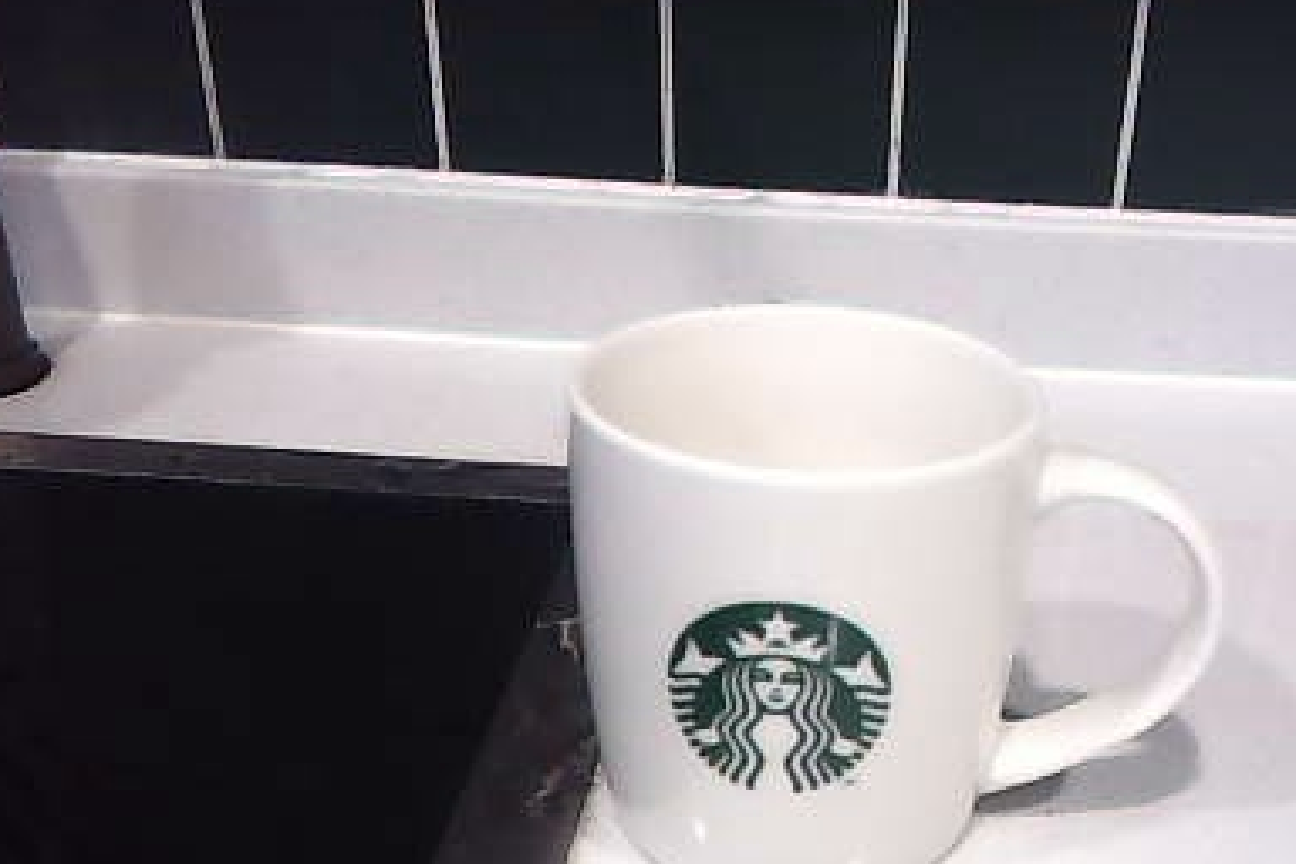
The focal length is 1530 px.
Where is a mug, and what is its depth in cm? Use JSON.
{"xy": [808, 605], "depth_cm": 25.4}
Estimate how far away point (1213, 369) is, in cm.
54.3
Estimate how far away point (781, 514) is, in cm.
24.6
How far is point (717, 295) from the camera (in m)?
0.539
